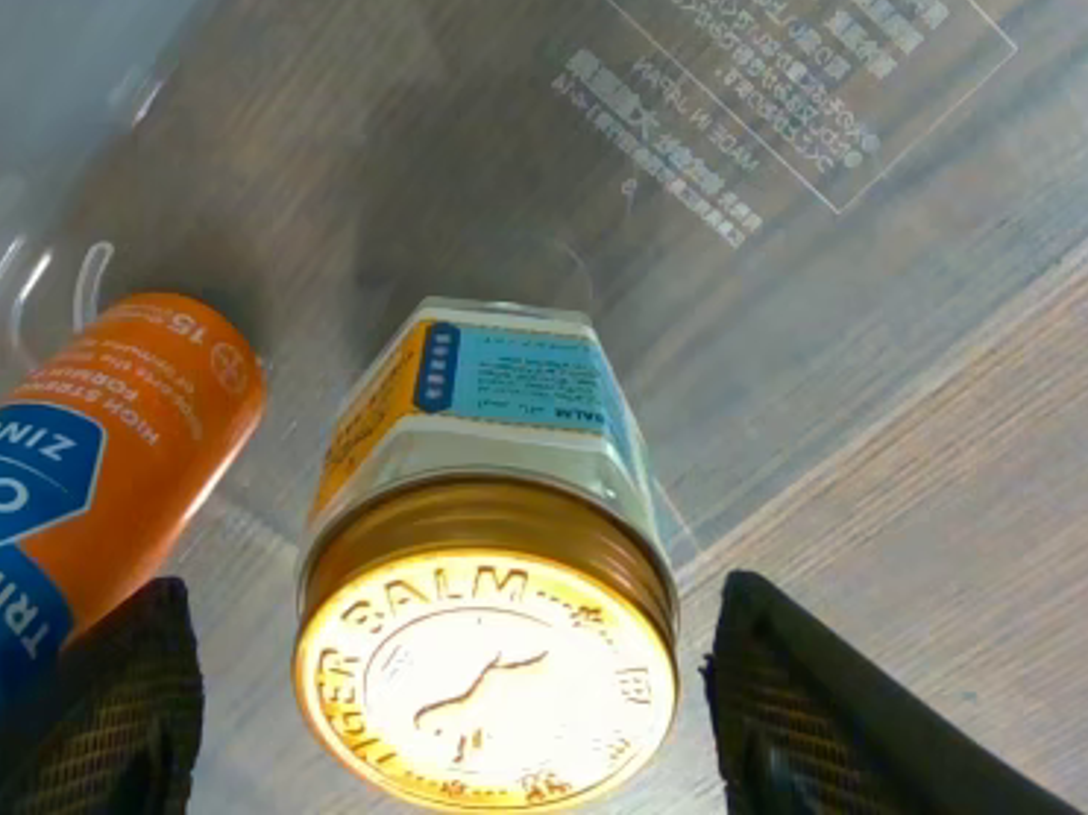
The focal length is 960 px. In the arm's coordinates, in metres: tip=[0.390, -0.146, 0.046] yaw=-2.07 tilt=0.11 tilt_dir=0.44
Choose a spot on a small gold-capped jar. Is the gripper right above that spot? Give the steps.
Small gold-capped jar: pixel (482, 669)
Going straight down, the gripper lands at: (452, 626)
Gap right in the image ≈ 0.003 m
Gap up in the image ≈ 0.001 m
Image right, in the arm's axes = (cos(yaw), sin(yaw)) = (cos(-2.07), sin(-2.07)) = (-0.479, -0.878)
Image up, in the arm's axes = (-sin(yaw), cos(yaw)) = (0.878, -0.479)
Move = gap right · image right + gap up · image up = 0.003 · (-0.479, -0.878) + 0.001 · (0.878, -0.479) = (-0.001, -0.003) m
New position = tip + move = (0.390, -0.146) + (-0.001, -0.003) = (0.389, -0.149) m
Distance to move = √((-0.001)² + (-0.003)²) = 0.003 m
Lined up (within 0.02 m)? 0.003 < 0.02, so yes
